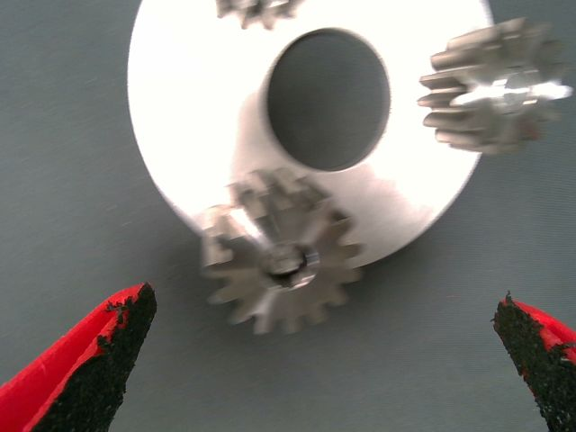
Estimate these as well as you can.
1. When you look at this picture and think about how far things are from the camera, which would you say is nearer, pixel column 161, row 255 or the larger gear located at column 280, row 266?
larger gear located at column 280, row 266
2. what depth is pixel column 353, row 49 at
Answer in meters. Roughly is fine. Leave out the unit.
0.13
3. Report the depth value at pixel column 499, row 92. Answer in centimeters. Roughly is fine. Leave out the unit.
11
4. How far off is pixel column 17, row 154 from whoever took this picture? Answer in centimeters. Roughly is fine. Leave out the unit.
12
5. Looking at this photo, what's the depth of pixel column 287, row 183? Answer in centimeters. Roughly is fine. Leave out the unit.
10
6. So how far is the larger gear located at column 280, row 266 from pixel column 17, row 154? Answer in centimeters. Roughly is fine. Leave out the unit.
10
